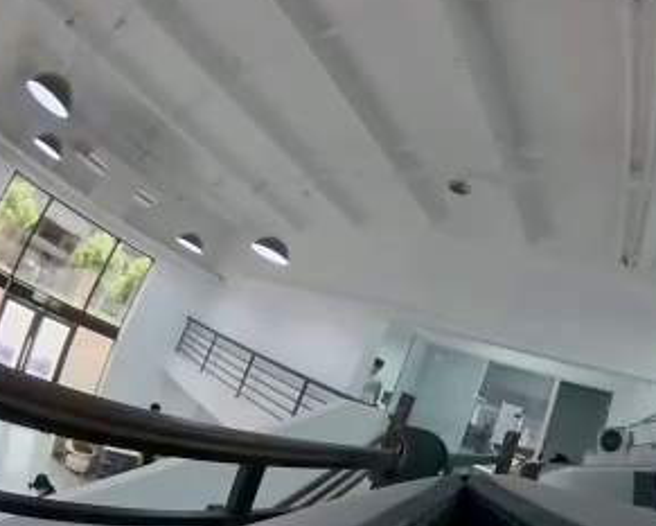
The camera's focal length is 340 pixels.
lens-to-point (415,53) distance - 265 cm
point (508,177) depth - 290 cm
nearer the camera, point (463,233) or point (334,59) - point (334,59)
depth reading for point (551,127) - 234 cm
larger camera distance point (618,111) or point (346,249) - point (346,249)
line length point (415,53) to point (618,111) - 172 cm
